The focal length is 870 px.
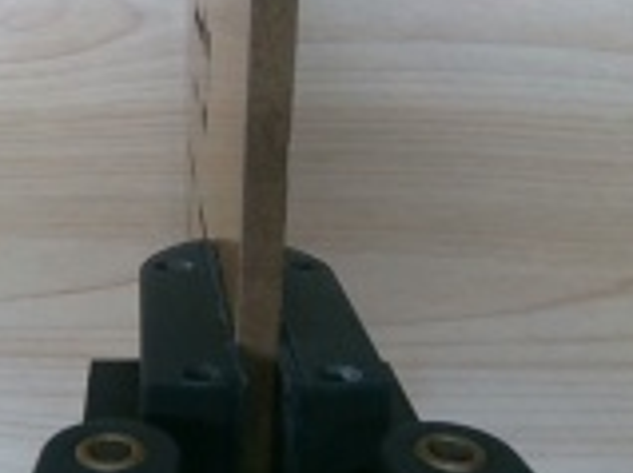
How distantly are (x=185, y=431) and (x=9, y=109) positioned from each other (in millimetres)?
170

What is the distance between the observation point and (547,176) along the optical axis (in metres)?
0.23

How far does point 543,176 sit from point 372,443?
0.523 feet

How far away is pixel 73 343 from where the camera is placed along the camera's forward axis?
9.38 inches

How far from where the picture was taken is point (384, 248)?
0.759 feet

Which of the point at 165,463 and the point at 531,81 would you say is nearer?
the point at 165,463

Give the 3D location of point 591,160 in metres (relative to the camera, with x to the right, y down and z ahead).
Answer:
(0.065, -0.018, 0.227)

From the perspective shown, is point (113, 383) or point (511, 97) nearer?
point (113, 383)

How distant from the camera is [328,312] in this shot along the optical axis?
0.09 metres

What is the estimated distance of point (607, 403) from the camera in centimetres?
24.0

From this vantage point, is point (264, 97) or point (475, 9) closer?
point (264, 97)

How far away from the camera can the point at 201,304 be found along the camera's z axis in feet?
0.31

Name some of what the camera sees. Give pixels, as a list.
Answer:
- thin square bamboo coaster (244, 25)

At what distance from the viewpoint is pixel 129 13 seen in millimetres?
219

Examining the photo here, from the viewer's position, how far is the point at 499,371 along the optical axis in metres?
0.24

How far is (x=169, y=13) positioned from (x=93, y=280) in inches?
2.94

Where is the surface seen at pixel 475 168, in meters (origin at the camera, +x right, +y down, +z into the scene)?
(0.038, -0.017, 0.227)

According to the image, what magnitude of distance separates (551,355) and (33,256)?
5.53 inches
